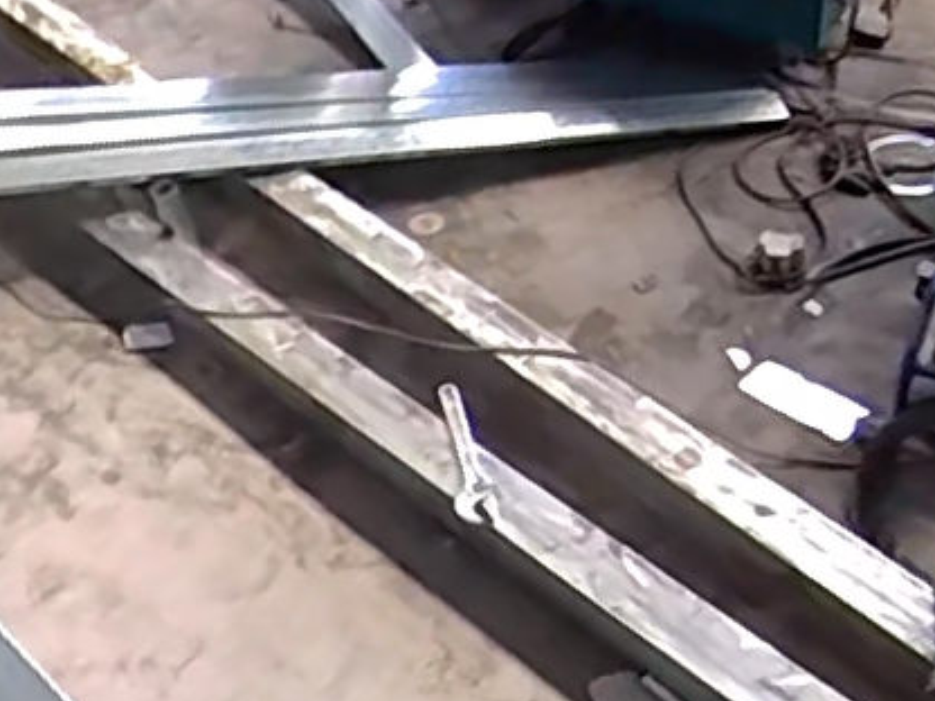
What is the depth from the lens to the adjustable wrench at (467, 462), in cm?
198.0
